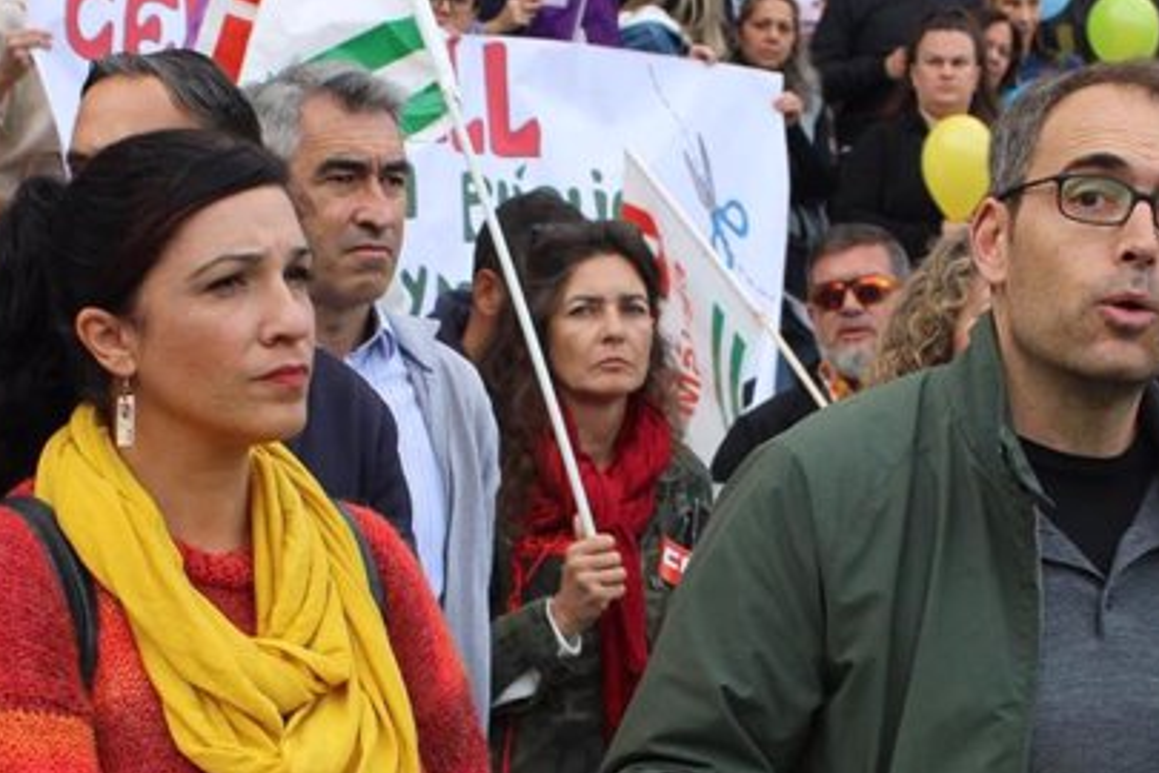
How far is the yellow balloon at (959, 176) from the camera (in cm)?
912.1
